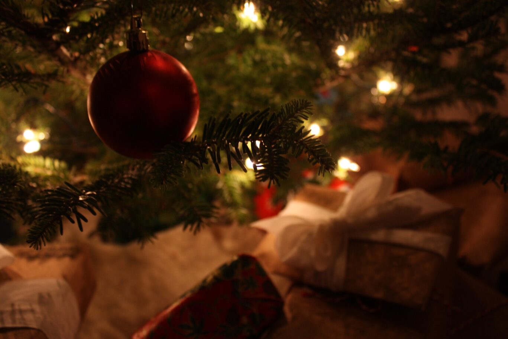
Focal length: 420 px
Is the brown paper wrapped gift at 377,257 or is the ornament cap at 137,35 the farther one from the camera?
the brown paper wrapped gift
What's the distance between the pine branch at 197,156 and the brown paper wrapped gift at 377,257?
roughly 202 mm
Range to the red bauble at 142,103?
roughly 245 mm
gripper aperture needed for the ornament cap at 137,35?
roughly 13 mm
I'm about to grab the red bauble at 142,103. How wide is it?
roughly 64 mm
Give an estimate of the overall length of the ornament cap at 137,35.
roughly 22 mm
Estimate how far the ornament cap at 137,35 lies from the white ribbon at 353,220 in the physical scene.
roughly 235 mm
